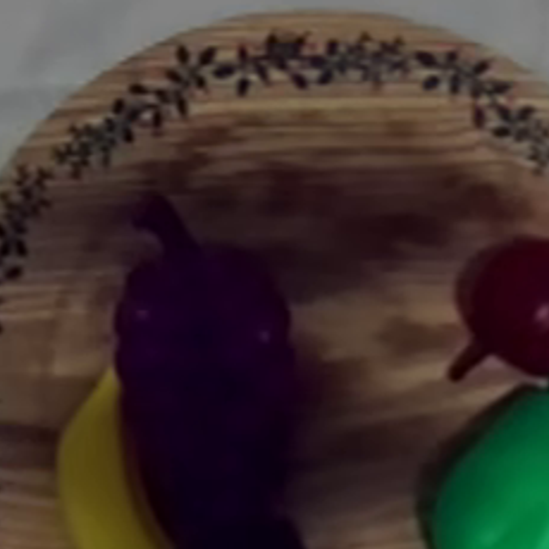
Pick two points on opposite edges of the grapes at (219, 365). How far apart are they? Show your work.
Actual span: about 6.2 cm
Endpoints: (118, 379), (295, 356)
Apparent span = sqrt((295 - 118)^2 + (379 - 356)^2) = 178 px
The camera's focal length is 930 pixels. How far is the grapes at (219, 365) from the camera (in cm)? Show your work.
Depth = focal length * actual span / apparent span = 930 * 6.2 / 178 = 32.4 cm
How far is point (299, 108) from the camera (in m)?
0.350
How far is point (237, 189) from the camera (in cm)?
35.6
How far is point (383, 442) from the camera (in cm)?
34.6
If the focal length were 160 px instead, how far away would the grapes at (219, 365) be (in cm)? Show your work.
Depth = focal length * actual span / apparent span = 160 * 6.2 / 178 = 5.6 cm
